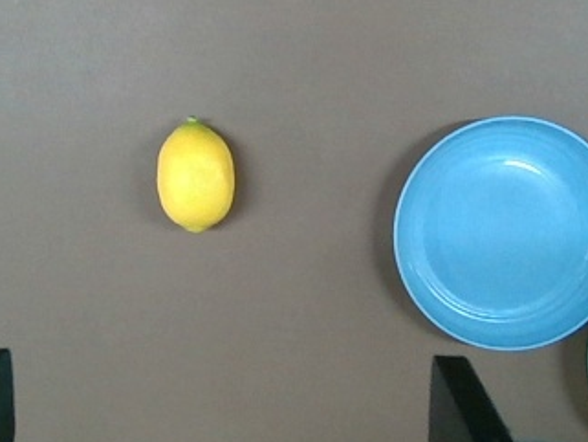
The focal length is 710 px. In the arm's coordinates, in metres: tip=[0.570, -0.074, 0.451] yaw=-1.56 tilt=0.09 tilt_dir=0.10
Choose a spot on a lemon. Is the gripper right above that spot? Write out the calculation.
Lemon: at (195, 164)
Going straight down, the gripper lands at: (261, 191)
Offset right in the picture ~ -0.050 m
Offset up in the picture ~ 0.029 m
Picture right, in the arm's axes = (cos(yaw), sin(yaw)) = (cos(-1.56), sin(-1.56)) = (0.011, -1.000)
Picture up, in the arm's axes = (-sin(yaw), cos(yaw)) = (1.000, 0.011)
Move = offset right * picture right + offset up * picture up = -0.050 * (0.011, -1.000) + 0.029 * (1.000, 0.011) = (0.028, 0.050) m
Target = tip + move = (0.570, -0.074) + (0.028, 0.050) = (0.598, -0.024) m
Length of the move = sqrt(0.028**2 + 0.050**2) = 0.057 m
Lined up (within 0.02 m)? 0.057 >= 0.02, so no
